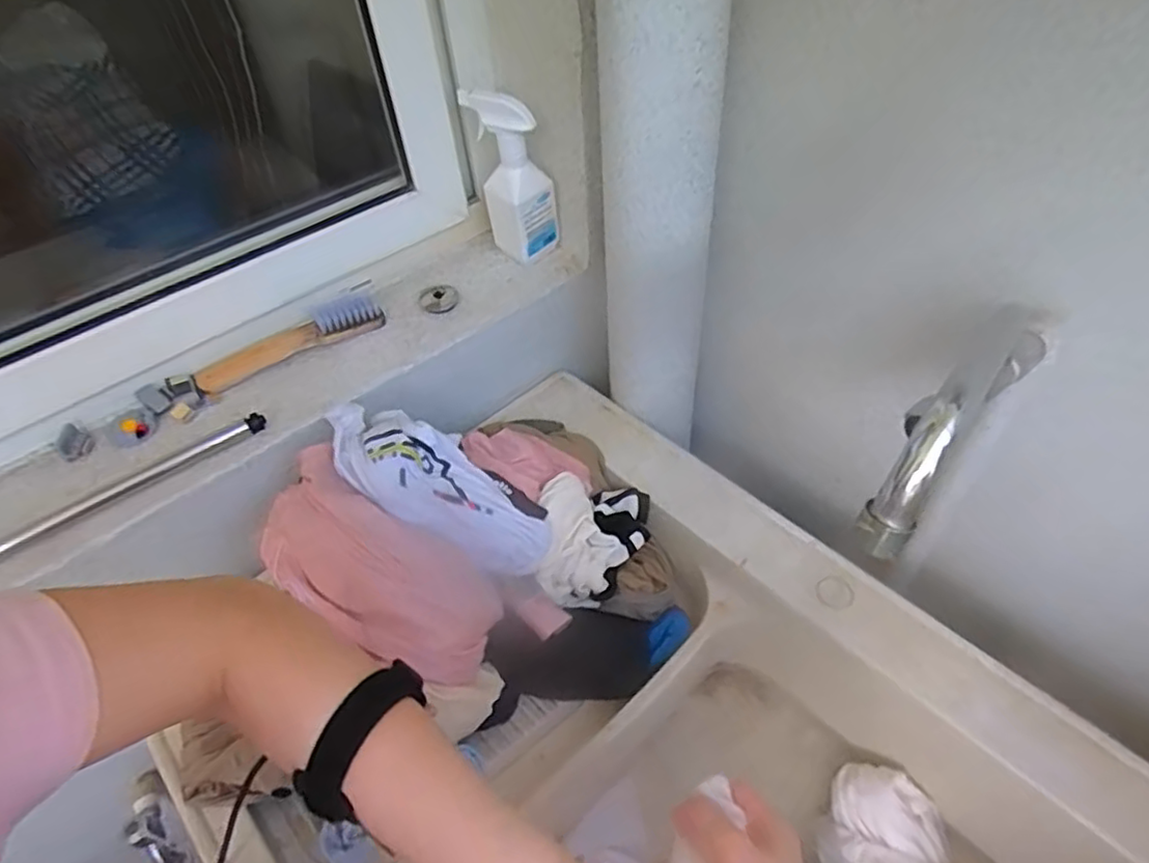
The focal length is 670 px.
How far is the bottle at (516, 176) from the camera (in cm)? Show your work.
Edges: (493, 91), (536, 259)
True size: about 19.9 cm
Size in the image = sqrt((536 - 493)^2 + (259 - 91)^2) = 173 px
Distance from the camera = focal length * true size / size in the image = 670 * 19.9 / 173 = 77.1 cm
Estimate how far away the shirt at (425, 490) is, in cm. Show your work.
Edges: (326, 417), (550, 547)
True size: about 24.2 cm
Size in the image = sqrt((550 - 326)^2 + (547 - 417)^2) = 259 px
Distance from the camera = focal length * true size / size in the image = 670 * 24.2 / 259 = 62.6 cm
